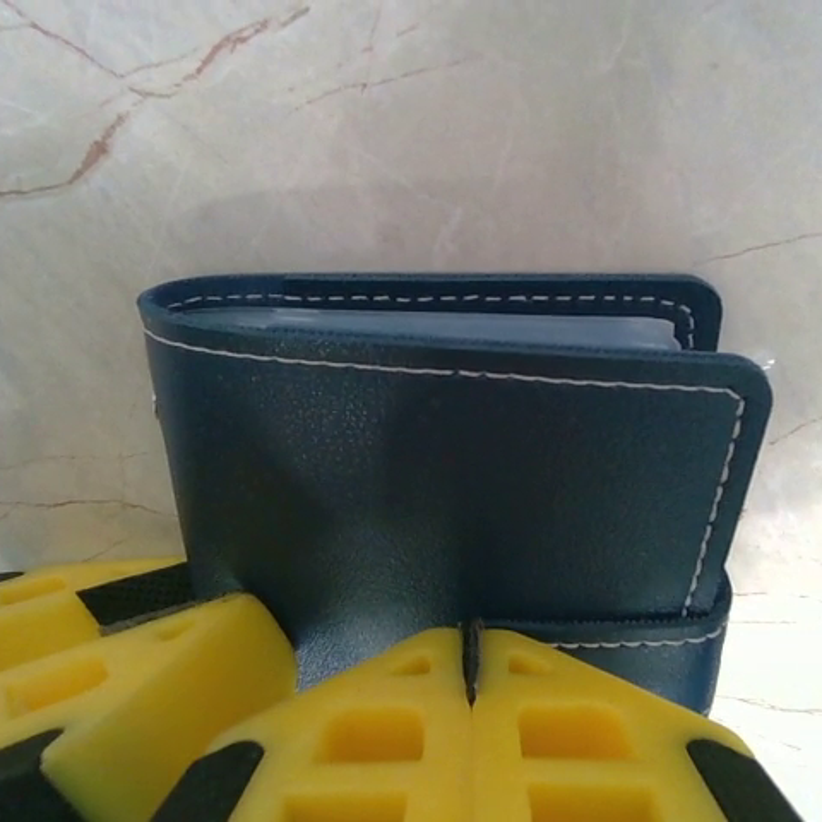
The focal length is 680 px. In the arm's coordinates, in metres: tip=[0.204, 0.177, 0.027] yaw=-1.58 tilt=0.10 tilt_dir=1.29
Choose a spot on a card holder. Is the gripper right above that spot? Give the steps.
Card holder: pixel (394, 475)
Where the gripper would land: (482, 568)
Error right in the picture: about -0.010 m
Error up in the picture: about 0.028 m
Picture right, in the arm's axes = (cos(yaw), sin(yaw)) = (cos(-1.58), sin(-1.58)) = (-0.009, -1.000)
Picture up, in the arm's axes = (-sin(yaw), cos(yaw)) = (1.000, -0.009)
Move = error right * picture right + error up * picture up = -0.010 * (-0.009, -1.000) + 0.028 * (1.000, -0.009) = (0.028, 0.010) m
Target = tip + move = (0.204, 0.177) + (0.028, 0.010) = (0.232, 0.187) m
Distance to move = sqrt(0.028^2 + 0.010^2) = 0.030 m
Lined up (within 0.02 m)? 0.030 >= 0.02, so no
